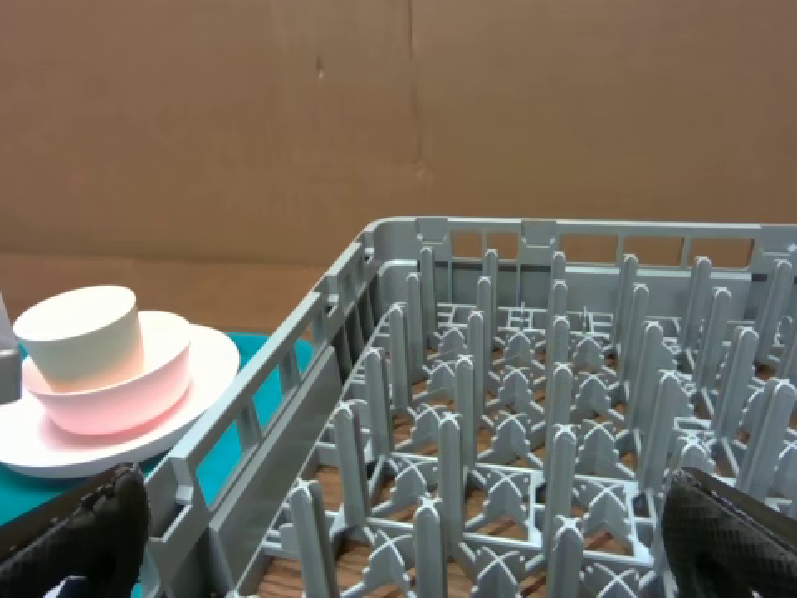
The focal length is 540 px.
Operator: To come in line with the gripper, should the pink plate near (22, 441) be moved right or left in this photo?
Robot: Right
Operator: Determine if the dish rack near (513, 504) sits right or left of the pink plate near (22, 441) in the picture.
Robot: Right
